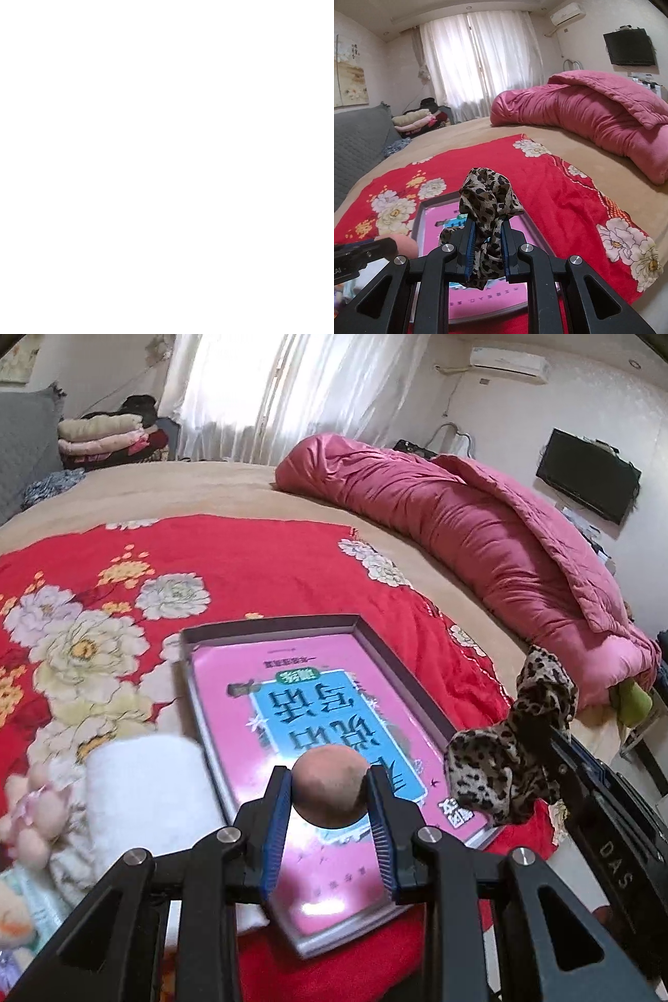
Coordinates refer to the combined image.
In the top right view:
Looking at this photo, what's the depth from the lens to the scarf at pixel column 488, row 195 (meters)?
0.109 m.
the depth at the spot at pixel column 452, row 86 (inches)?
97.5 in.
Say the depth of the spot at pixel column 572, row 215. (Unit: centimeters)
28.0 cm.
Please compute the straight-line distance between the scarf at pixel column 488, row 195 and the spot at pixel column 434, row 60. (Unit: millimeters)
3066 mm.
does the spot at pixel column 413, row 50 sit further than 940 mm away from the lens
Yes.
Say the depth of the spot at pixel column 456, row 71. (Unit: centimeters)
238.7 cm.
